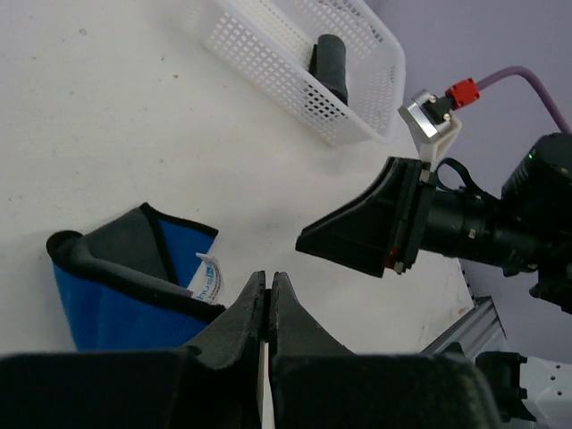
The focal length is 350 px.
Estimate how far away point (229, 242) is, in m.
0.43
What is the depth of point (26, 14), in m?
0.36
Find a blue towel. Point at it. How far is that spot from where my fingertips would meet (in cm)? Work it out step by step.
Where the fingertips would meet: at (272, 275), depth ≈ 14.8 cm
Blue towel: at (105, 272), depth ≈ 28.1 cm
Ahead = object depth - fingertip depth = 28.1 - 14.8 = 13.3 cm
Right of the fingertips ≈ -14.3 cm
Down from the fingertips ≈ 2.0 cm
Total distance = sqrt(ahead^2 + right^2 + down^2) = sqrt(13.3^2 + (-14.3)^2 + 2.0^2) = 19.6 cm
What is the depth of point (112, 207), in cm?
35.9
